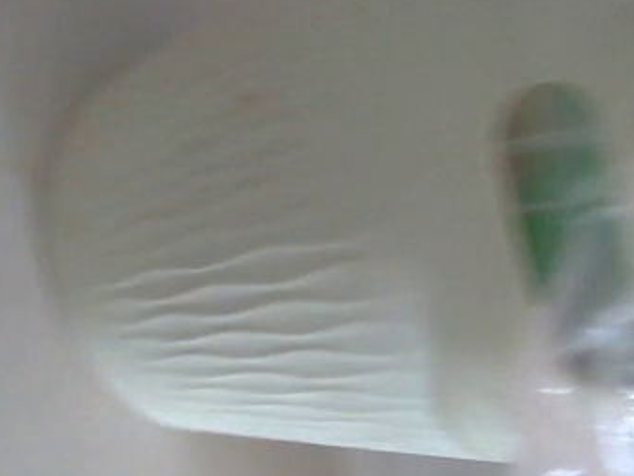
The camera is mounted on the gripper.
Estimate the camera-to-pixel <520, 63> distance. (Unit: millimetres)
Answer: 199mm
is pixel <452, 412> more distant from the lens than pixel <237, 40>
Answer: No
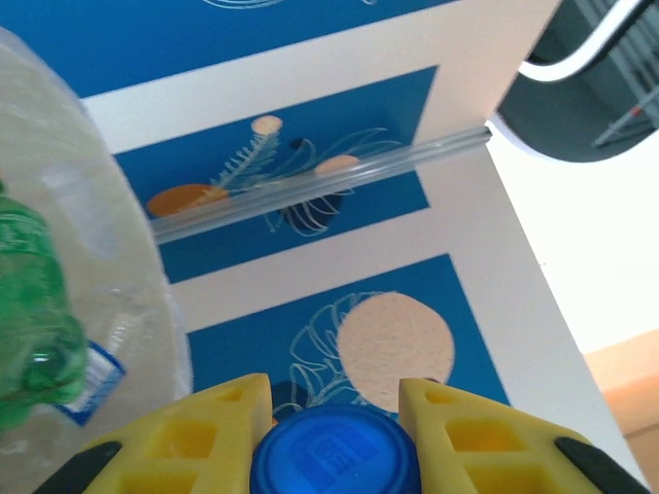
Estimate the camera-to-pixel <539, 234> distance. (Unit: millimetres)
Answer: 2460mm
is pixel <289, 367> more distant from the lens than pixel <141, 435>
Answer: Yes
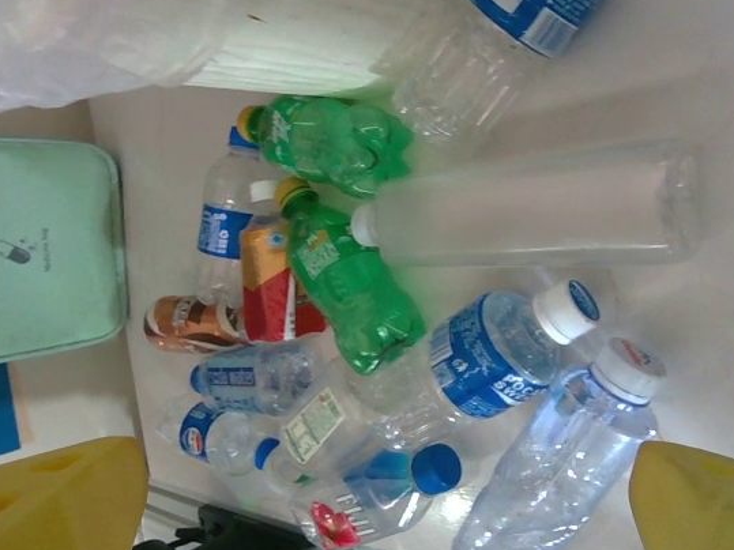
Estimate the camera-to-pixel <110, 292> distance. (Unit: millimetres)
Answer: 704mm
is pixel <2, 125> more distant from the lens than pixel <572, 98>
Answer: Yes
